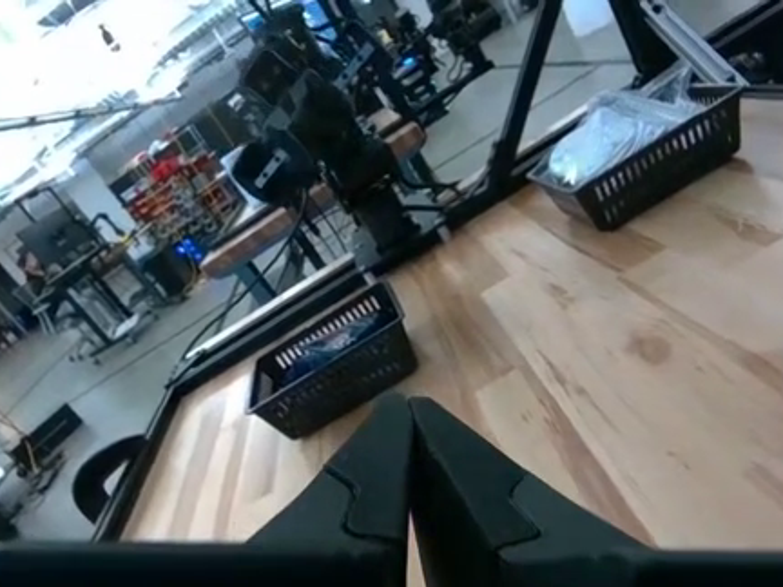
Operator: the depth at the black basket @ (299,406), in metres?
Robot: Maybe 0.493 metres.
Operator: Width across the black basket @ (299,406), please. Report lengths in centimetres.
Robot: Probably around 14.2 centimetres.
